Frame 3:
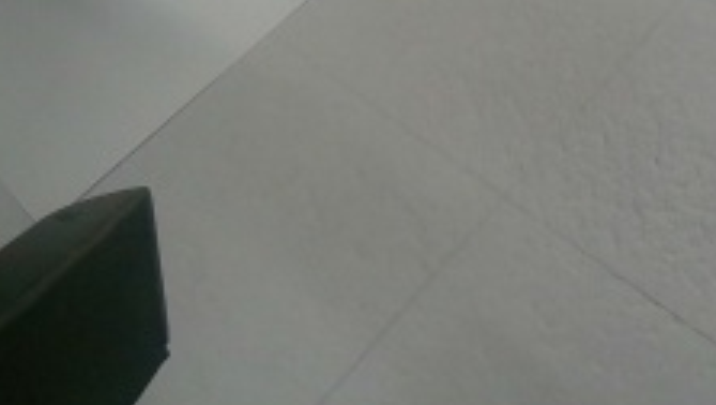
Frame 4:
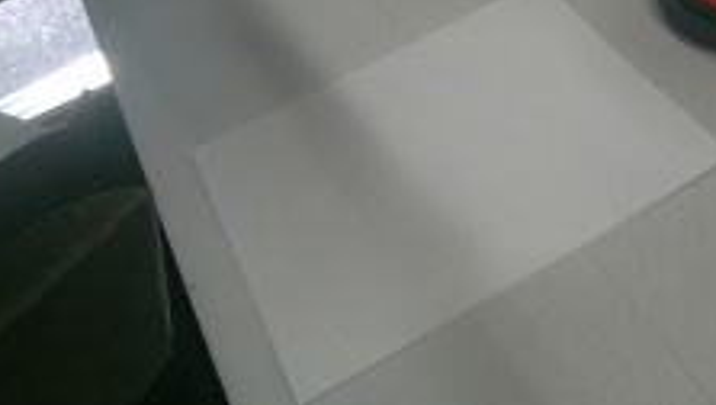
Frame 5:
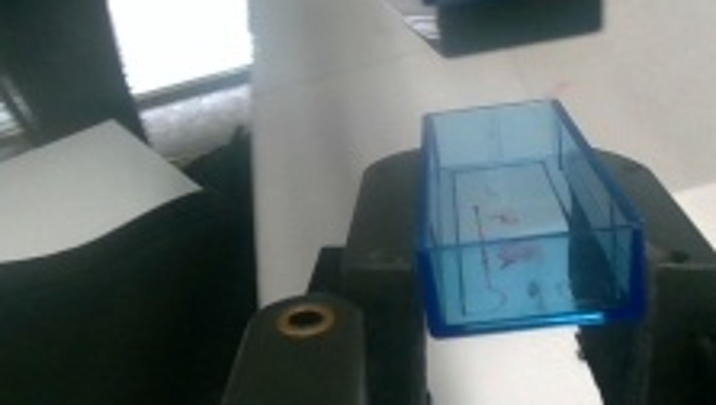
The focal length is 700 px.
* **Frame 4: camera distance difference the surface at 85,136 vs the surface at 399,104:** 5 centimetres
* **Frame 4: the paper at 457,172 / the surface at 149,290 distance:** 15 centimetres
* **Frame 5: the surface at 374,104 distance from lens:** 27 centimetres
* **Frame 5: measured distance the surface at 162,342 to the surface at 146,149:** 12 centimetres
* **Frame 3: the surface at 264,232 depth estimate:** 20 centimetres
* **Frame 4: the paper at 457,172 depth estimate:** 22 centimetres
